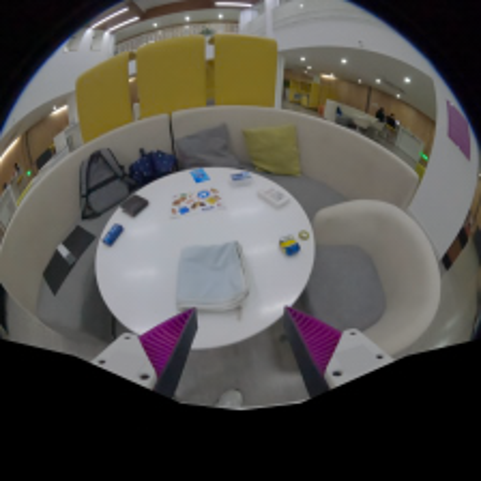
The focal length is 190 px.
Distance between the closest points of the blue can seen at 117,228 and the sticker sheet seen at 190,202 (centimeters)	19.7 centimeters
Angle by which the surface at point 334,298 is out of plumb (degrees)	89 deg
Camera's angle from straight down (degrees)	39 deg
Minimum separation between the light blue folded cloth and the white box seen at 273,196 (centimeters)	23.9 centimeters
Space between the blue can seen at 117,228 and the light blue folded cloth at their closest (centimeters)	27.8 centimeters
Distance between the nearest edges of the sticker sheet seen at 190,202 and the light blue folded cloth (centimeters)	16.7 centimeters
